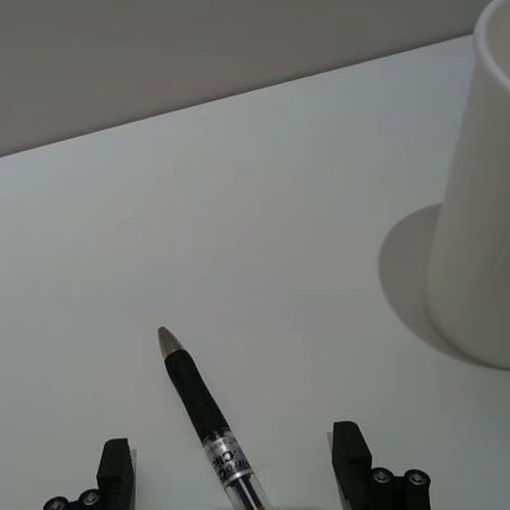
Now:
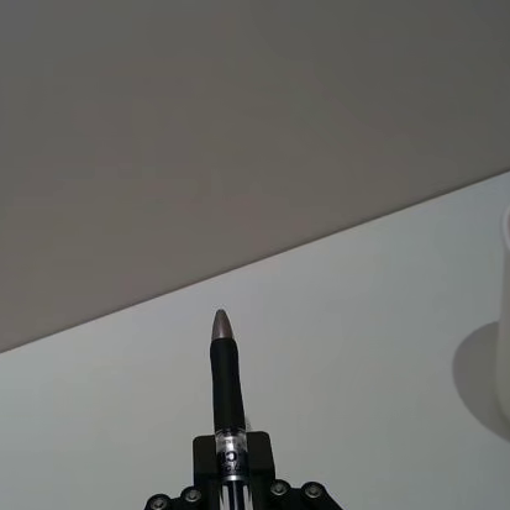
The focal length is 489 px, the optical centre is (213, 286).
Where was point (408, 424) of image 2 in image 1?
[315, 323]
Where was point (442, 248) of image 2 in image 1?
[388, 118]
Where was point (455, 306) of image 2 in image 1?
[392, 187]
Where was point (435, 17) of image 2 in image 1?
out of view
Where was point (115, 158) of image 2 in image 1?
out of view
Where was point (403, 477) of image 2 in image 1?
[300, 387]
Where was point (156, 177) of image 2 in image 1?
out of view
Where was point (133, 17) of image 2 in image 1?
out of view
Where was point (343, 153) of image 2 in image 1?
out of view
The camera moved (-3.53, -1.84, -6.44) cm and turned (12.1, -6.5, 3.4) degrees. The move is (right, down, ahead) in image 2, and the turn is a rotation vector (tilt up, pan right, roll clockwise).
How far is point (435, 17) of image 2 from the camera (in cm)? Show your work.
In image 1: out of view, so can't triangulate
Estimated depth ≈ 31.4 cm
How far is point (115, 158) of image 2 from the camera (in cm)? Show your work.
In image 1: out of view, so can't triangulate
Estimated depth ≈ 31.2 cm
